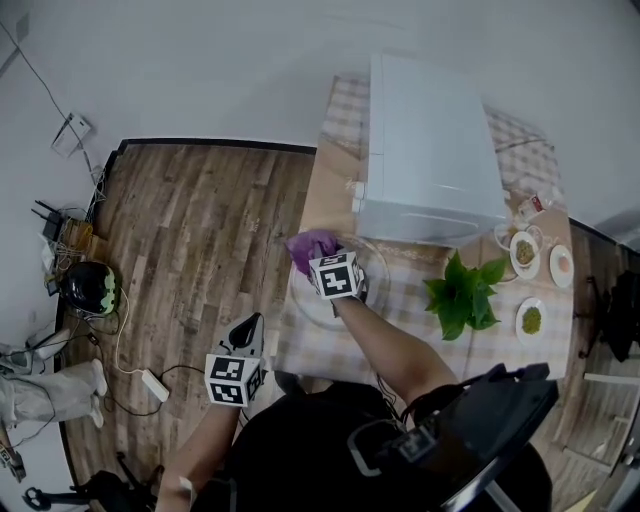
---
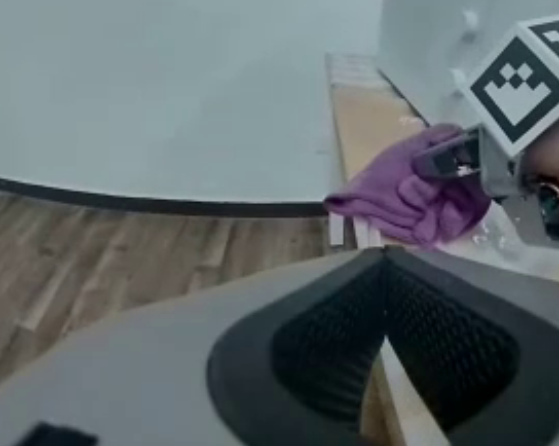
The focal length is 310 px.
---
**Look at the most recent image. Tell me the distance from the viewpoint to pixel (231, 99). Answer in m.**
Somewhere near 1.07 m.

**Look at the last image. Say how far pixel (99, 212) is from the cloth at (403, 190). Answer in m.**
About 1.50 m, straight-line.

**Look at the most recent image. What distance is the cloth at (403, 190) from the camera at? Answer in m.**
The cloth at (403, 190) sits about 0.30 m away.

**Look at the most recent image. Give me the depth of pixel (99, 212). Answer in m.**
Roughly 1.46 m.

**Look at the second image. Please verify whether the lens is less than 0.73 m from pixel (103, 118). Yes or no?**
No.

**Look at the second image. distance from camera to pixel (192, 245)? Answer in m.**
It's roughly 1.33 m from the lens.

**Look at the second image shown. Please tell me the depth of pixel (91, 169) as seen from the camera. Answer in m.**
It's 1.36 m away.

